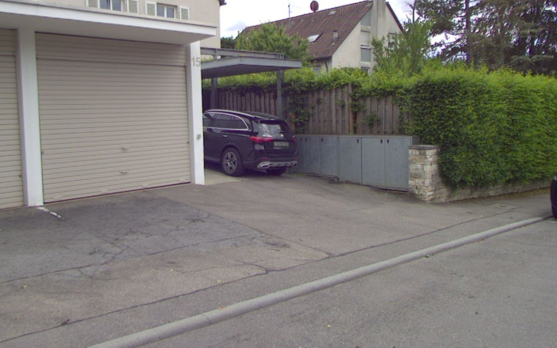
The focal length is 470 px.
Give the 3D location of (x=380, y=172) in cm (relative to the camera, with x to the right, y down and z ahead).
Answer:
(247, -6, 1218)

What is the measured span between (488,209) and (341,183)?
11.0ft

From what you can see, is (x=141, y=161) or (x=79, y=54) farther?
(x=141, y=161)

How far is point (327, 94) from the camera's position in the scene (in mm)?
13807

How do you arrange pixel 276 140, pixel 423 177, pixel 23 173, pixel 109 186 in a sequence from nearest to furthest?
pixel 23 173 < pixel 109 186 < pixel 423 177 < pixel 276 140

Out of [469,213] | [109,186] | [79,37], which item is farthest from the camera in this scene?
[469,213]

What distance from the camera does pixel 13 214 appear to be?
23.4 ft

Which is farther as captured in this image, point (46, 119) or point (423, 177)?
point (423, 177)

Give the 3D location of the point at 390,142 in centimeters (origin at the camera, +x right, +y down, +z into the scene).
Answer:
(265, -75, 1190)

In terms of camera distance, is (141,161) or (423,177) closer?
(141,161)

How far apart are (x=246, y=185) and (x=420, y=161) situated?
12.9 feet

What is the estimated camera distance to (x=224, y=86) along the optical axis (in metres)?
15.8

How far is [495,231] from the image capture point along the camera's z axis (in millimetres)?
8566

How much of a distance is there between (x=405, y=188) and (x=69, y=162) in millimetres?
7706

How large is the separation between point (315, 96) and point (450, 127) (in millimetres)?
4090

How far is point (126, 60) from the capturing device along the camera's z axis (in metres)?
9.27

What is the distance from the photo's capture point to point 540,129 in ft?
44.3

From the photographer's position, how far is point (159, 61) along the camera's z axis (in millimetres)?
9839

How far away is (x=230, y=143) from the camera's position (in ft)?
41.0

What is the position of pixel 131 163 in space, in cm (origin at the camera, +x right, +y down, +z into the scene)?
(-306, -21, 953)

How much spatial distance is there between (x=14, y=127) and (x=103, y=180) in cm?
197

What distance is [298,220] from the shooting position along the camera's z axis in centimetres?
819

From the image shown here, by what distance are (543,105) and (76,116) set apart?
42.4ft
